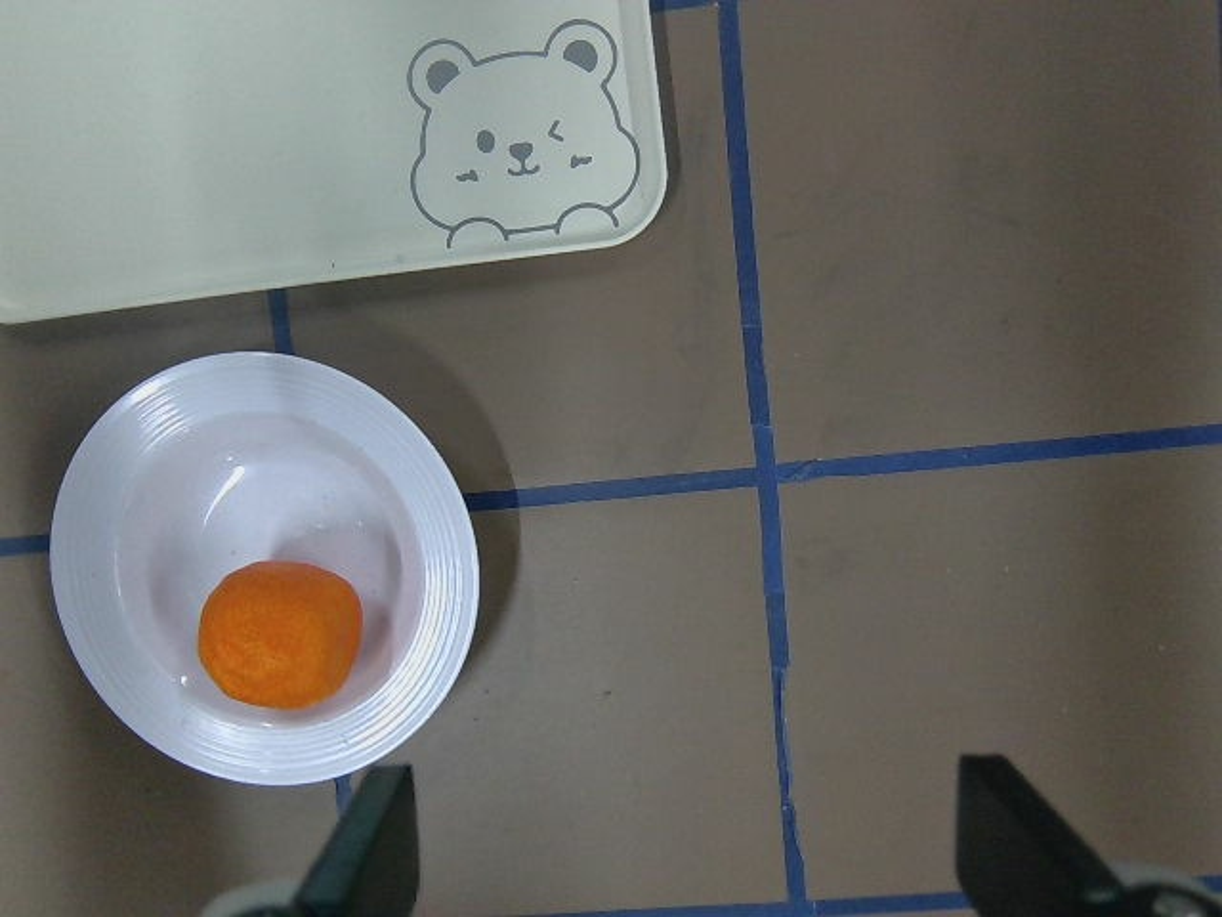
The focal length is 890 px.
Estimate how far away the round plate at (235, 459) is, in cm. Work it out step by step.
Real size: about 22.3 cm
Edge pixels: (263, 354), (263, 784)
Apparent size = 784 - 354 = 430 px
Distance = focal length * real size / apparent size = 890 * 22.3 / 430 = 46.2 cm
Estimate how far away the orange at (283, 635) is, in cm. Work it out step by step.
Real size: about 7.3 cm
Edge pixels: (199, 635), (359, 635)
Apparent size = 359 - 199 = 160 px
Distance = focal length * real size / apparent size = 890 * 7.3 / 160 = 40.6 cm
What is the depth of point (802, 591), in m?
0.46
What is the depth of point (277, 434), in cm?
45.3
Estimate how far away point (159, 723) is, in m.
0.46
